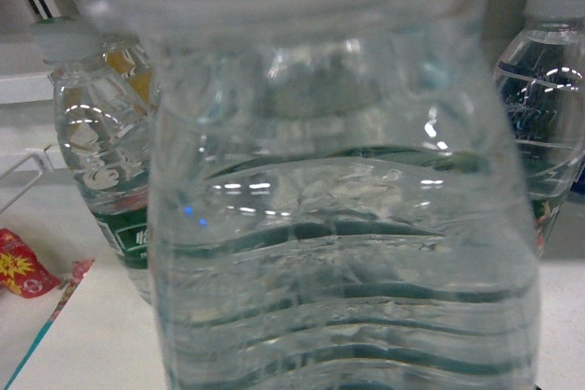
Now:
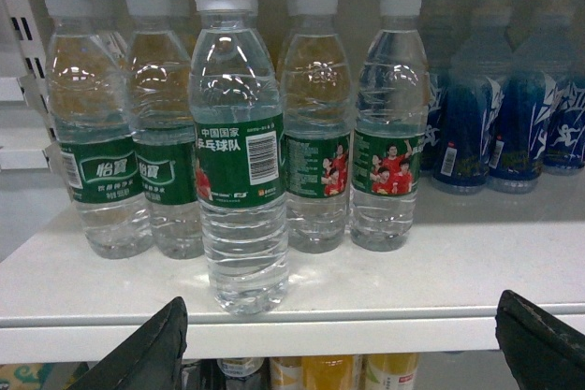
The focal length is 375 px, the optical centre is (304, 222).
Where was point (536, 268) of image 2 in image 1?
out of view
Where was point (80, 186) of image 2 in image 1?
[122, 253]
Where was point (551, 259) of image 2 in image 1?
out of view
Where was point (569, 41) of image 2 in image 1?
out of view
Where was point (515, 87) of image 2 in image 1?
out of view
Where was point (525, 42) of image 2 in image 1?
out of view
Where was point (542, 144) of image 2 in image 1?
out of view
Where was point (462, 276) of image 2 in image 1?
out of view
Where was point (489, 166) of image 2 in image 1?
out of view
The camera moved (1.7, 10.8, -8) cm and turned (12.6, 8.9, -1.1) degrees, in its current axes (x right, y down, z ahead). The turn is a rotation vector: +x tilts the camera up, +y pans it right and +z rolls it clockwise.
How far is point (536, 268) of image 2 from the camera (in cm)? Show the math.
Match in image 1: out of view, so can't triangulate
Depth by eye: about 35.0 cm
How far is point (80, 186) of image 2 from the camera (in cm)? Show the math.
Match in image 1: (122, 253)
Lens distortion: small
With the camera's turn undone = (122, 253) rotated by (-12.6, -8.9, 1.1) degrees = (31, 342)
Shift in y = 342 - 186 = 156 px
Pixels from centre = 342 - 222 = 120 px
Depth = (focal length * move down - pixels from centre * move ahead) / shift = (375 * 10.8 - 120 * (-8)) / 156 = (4050 - (-960)) / 156 = 5010 / 156 = 32.1 cm
